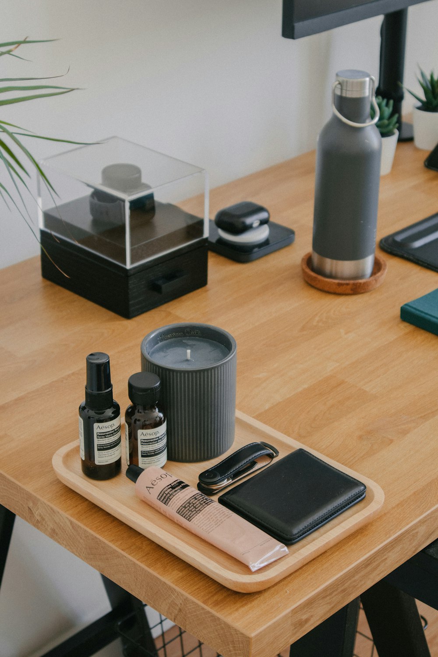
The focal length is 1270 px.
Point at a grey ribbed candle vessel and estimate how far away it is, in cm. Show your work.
Pixel: (195, 387)
Opposite edges: (185, 323), (207, 459)
Apparent size = √((207 − 185)² + (459 − 323)²) = 138 px
True size ≈ 11.7 cm
Distance = focal length × true size ÷ apparent size = 1270 × 11.7 ÷ 138 = 107.7 cm
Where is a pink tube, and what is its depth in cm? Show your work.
Pixel: (207, 518)
Opposite edges: (128, 468), (275, 559)
Apparent size = √((275 − 128)² + (559 − 468)²) = 173 px
True size ≈ 13.6 cm
Distance = focal length × true size ÷ apparent size = 1270 × 13.6 ÷ 173 = 99.8 cm
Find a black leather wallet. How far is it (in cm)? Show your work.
Pixel: (294, 496)
Opposite edges: (220, 503), (365, 485)
Apparent size = √((365 − 220)² + (503 − 485)²) = 146 px
True size ≈ 11.8 cm
Distance = focal length × true size ÷ apparent size = 1270 × 11.8 ÷ 146 = 102.6 cm
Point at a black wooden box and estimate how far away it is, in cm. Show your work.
Pixel: (123, 225)
Opposite edges: (42, 166), (206, 282)
Apparent size = √((206 − 42)² + (282 − 166)²) = 201 px
True size ≈ 21.6 cm
Distance = focal length × true size ÷ apparent size = 1270 × 21.6 ÷ 201 = 136.5 cm
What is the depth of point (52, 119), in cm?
149.5
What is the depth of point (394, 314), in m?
1.361
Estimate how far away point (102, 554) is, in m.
1.027
